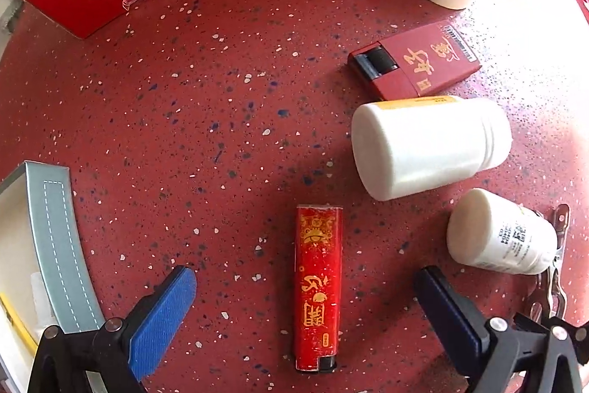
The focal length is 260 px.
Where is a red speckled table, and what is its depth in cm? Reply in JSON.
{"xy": [184, 108], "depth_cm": 11.9}
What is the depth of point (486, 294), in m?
0.12
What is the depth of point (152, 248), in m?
0.12
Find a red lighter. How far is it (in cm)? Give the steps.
Pixel: (318, 289)
Opposite edges: (294, 288), (340, 289)
Apparent span = √((340 - 294)² + (289 - 288)²) = 46 px
True span ≈ 1.9 cm
Depth = focal length · true span / apparent span = 260 · 1.9 / 46 = 10.7 cm
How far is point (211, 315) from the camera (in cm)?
11.6
